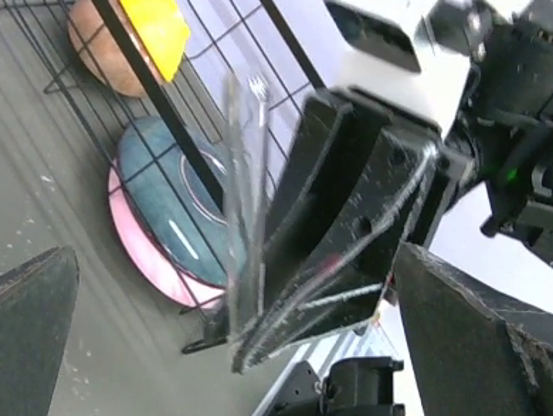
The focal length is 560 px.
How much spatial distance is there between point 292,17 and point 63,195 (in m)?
0.430

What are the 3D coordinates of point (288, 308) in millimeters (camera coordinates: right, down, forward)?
(5, 43, 239)

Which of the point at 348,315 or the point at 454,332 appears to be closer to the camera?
the point at 454,332

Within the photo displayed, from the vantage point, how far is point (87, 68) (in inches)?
23.60

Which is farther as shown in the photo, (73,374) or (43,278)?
(73,374)

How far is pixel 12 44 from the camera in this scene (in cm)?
53.2

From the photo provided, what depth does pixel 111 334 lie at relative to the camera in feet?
1.604

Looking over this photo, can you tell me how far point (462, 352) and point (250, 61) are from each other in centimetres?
72.4

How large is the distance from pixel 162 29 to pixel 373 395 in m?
0.425

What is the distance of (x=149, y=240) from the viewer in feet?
1.652

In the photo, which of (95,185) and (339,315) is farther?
(95,185)

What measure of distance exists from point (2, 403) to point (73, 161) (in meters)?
0.466

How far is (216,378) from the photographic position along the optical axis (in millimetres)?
567

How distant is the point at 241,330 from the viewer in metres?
0.242

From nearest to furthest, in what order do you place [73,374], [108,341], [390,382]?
1. [73,374]
2. [108,341]
3. [390,382]

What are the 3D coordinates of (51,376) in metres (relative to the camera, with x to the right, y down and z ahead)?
(-0.053, 0.040, 0.128)

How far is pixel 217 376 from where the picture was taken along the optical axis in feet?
1.870

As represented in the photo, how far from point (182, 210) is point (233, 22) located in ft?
1.206

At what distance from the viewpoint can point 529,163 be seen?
1.025 feet

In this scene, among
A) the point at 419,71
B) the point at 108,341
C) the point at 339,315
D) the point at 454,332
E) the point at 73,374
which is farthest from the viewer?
the point at 108,341

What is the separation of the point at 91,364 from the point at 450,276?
1.343 feet

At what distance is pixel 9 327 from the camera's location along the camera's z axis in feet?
0.340

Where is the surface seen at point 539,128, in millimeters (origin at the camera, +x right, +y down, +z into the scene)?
(137, -42, 299)
